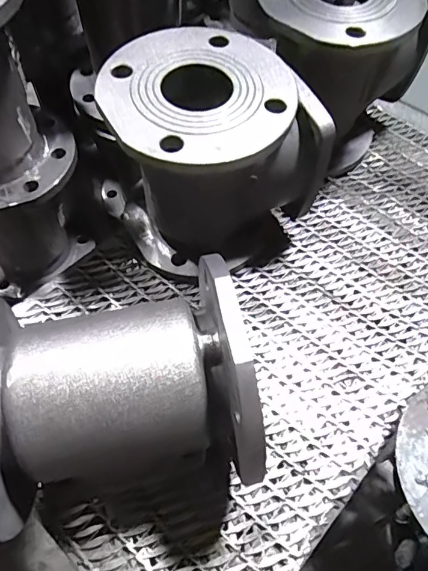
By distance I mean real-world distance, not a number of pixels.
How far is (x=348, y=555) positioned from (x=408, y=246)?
38.5 centimetres

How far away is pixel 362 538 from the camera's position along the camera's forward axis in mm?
552

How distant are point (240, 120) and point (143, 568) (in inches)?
15.51

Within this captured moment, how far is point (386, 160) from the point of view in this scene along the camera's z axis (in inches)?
24.78

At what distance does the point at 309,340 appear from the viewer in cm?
50.2

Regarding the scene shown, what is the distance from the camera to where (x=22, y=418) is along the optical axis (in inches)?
11.69

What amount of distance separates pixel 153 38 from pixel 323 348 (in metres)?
0.362

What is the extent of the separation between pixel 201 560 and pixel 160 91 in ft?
1.356

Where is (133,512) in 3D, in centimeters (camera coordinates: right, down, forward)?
(-7.4, 20.7, 41.2)

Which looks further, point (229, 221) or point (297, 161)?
point (229, 221)

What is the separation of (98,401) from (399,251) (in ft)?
1.364

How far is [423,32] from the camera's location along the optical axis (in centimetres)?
52.3

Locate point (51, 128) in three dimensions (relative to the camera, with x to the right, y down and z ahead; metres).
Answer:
(-0.216, -0.208, 0.601)

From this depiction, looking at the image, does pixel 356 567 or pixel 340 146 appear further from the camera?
pixel 340 146

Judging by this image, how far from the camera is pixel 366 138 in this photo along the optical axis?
1.979 feet

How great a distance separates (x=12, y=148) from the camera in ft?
1.732

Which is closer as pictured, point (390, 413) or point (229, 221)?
point (390, 413)

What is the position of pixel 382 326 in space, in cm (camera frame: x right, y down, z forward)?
(18.9, 4.6, 50.8)

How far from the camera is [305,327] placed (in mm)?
509

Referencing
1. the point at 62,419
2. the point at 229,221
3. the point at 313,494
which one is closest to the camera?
the point at 62,419

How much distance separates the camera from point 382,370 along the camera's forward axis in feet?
1.574

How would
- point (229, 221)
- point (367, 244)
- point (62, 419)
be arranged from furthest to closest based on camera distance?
point (367, 244) → point (229, 221) → point (62, 419)

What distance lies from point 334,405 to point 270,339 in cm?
9.6
